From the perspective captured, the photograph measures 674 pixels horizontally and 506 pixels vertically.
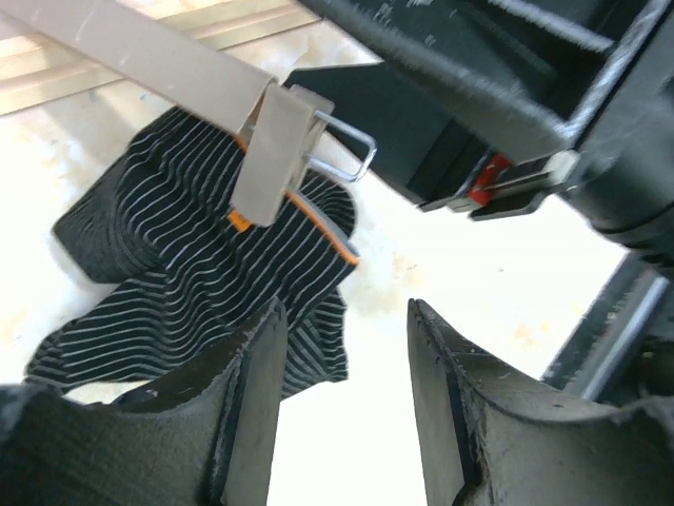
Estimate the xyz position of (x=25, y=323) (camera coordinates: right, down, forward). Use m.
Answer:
(-0.167, 0.038, 0.246)

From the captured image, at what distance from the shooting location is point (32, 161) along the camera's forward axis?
255mm

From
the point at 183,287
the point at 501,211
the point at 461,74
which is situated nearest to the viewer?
the point at 461,74

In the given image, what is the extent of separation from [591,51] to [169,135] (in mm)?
161

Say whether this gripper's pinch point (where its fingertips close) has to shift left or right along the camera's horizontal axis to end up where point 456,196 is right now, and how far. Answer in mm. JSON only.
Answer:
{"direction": "right", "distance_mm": 43}

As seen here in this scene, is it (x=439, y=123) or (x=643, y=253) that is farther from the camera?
(x=439, y=123)

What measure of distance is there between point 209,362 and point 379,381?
0.234 meters

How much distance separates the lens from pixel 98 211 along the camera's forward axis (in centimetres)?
20.5

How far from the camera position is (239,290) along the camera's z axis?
0.186 metres

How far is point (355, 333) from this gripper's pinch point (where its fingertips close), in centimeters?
16.3

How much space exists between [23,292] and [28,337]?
0.025 m

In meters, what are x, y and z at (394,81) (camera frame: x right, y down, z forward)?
(0.025, -0.074, 0.196)

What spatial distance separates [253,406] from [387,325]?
23.3cm

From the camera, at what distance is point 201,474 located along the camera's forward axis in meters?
0.061

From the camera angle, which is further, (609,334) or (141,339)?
(609,334)

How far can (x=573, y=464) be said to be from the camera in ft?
0.151

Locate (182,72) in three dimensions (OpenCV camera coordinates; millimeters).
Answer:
(-60, -71, 179)

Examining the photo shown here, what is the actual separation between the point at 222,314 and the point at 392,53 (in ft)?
0.410

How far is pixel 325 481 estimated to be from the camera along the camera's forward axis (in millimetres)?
291

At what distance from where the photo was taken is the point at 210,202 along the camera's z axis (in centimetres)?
18.7

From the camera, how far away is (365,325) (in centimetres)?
31.2

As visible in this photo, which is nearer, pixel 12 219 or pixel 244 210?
pixel 244 210

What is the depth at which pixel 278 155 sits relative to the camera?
0.556 feet

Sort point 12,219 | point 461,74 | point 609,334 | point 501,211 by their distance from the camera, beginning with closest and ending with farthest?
point 461,74, point 501,211, point 12,219, point 609,334

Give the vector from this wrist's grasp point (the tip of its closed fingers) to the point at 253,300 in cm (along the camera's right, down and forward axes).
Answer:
(-3.7, 0.0, 3.6)

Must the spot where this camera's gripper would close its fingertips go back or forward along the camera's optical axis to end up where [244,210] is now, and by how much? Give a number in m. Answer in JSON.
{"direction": "forward", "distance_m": 0.028}

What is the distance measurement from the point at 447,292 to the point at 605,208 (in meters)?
0.187
